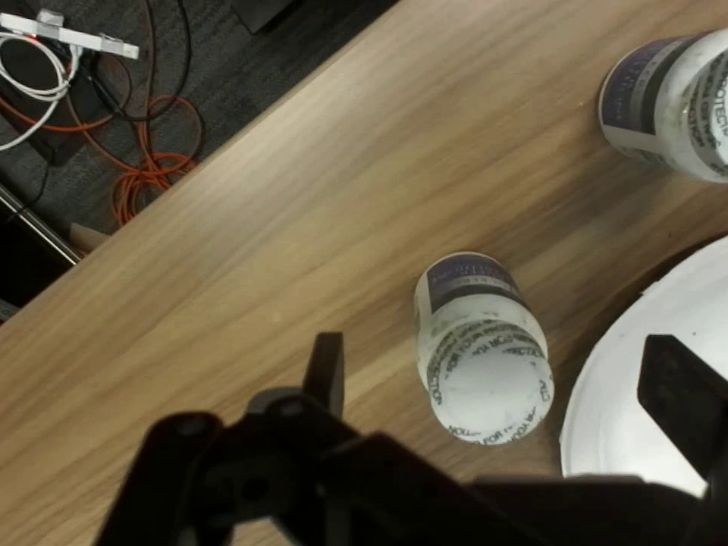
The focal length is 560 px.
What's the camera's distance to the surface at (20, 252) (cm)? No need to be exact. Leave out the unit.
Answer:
134
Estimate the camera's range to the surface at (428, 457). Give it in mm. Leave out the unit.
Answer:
282
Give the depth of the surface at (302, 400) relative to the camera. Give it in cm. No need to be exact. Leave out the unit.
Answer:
12
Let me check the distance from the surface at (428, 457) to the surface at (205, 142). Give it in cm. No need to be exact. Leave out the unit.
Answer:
119
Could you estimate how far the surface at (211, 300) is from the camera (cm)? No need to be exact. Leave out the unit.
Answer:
26
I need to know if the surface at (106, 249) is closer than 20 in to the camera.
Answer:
yes
